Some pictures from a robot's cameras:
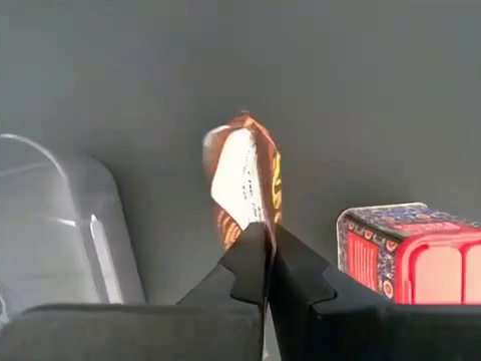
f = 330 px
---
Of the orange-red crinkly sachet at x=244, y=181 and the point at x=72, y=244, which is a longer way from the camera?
point at x=72, y=244

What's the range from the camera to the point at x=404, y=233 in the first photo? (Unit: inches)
5.9

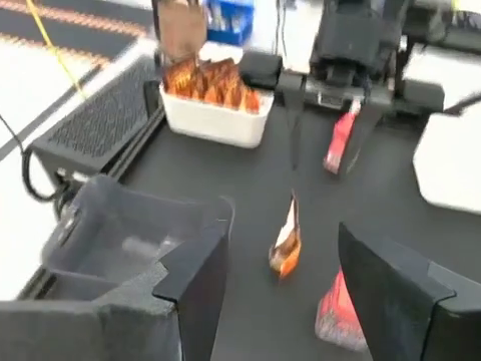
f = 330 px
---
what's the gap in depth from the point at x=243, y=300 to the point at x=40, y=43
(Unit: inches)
83.6

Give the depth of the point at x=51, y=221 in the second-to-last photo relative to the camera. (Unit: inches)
8.2

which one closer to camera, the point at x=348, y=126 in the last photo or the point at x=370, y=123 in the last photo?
point at x=370, y=123 in the last photo

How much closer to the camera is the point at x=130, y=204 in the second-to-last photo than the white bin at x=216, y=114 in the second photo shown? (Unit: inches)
13.7

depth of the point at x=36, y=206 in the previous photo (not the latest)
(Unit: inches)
8.1

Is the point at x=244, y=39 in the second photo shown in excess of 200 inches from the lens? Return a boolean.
false

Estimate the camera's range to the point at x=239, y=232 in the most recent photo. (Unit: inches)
19.0

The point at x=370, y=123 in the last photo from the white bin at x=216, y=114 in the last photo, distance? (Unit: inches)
12.4

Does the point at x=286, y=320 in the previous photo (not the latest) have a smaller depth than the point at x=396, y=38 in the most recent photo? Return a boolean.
true

